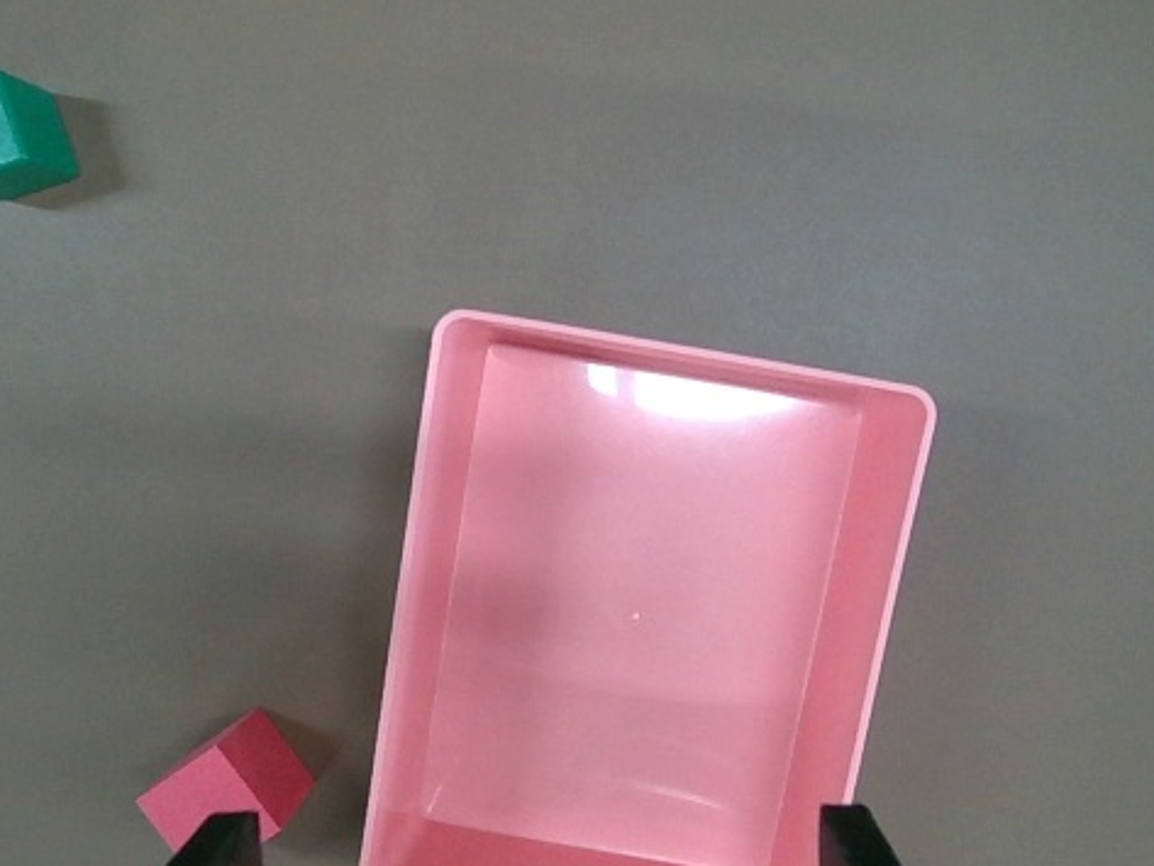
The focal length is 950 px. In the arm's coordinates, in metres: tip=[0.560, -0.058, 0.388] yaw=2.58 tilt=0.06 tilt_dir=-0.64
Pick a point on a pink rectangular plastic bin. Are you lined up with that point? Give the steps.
Pink rectangular plastic bin: at (655, 547)
Spot straight below the gripper: (616, 507)
Error right in the image ≈ 0.022 m
Error up in the image ≈ -0.024 m
Image right, in the arm's axes = (cos(yaw), sin(yaw)) = (cos(2.58), sin(2.58)) = (-0.846, 0.533)
Image up, in the arm's axes = (-sin(yaw), cos(yaw)) = (-0.533, -0.846)
Move = error right * image right + error up * image up = 0.022 * (-0.846, 0.533) + (-0.024) * (-0.533, -0.846) = (-0.006, 0.032) m
New position = tip + move = (0.560, -0.058) + (-0.006, 0.032) = (0.554, -0.026) m
Length of the move = sqrt((-0.006)^2 + 0.032^2) = 0.033 m
Lined up (within 0.02 m)? 0.033 >= 0.02, so no
